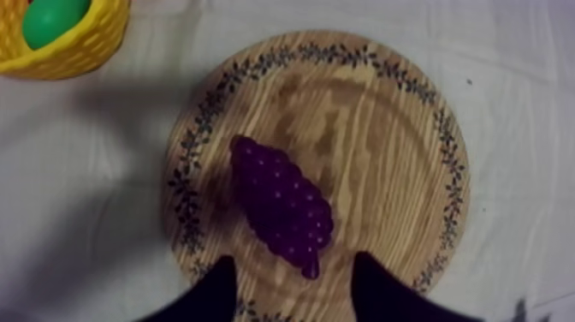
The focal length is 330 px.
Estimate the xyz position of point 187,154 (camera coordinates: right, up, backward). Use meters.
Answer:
(-0.097, 0.009, -0.313)

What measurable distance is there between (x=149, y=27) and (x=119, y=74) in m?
0.06

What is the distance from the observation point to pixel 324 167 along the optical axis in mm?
327

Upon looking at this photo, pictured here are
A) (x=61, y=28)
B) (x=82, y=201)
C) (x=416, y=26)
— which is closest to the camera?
(x=61, y=28)

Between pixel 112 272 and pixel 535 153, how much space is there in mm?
575

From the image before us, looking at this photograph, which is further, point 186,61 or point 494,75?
point 494,75

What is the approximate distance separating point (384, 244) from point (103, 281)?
0.31m

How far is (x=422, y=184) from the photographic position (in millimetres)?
337

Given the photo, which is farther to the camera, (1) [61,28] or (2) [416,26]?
(2) [416,26]

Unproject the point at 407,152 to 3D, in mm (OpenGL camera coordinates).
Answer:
(128, 13, -336)

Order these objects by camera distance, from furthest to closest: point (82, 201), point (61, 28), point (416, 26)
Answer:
1. point (416, 26)
2. point (82, 201)
3. point (61, 28)

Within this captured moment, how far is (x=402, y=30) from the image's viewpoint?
0.35 meters

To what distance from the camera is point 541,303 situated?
0.39 meters

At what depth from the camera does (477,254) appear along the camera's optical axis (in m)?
0.36

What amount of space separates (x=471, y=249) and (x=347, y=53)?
281 mm

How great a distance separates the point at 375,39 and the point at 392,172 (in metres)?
0.15

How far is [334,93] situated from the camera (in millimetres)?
328

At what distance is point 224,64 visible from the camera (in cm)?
31.6

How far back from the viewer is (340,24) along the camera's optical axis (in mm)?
340

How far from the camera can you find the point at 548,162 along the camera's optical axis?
15.40 inches

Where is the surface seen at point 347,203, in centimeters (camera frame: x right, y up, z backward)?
(6.1, -3.9, -32.9)

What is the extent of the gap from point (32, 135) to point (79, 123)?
0.219ft

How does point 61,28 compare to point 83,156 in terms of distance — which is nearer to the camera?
point 61,28
